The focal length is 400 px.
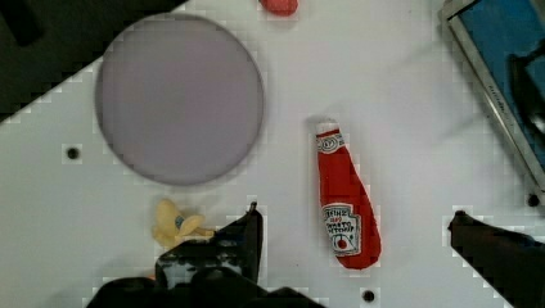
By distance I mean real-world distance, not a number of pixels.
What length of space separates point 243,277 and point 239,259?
0.034 ft

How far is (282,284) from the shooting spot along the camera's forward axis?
510mm

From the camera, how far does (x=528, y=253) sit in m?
0.121

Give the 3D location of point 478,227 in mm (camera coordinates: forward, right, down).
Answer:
(150, 75, 29)

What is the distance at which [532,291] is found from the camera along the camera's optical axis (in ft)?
0.386

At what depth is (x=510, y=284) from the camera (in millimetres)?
130

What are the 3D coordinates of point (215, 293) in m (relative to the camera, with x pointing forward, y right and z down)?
(0.094, -0.015, 0.034)

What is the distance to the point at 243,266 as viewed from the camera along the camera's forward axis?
0.366 feet

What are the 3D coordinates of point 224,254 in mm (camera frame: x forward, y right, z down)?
(115, -16, 30)

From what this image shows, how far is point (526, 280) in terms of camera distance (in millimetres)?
121

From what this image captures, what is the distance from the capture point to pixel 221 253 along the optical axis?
0.116m

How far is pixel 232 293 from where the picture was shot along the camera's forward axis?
9.4 cm

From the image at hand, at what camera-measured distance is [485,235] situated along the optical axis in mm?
145
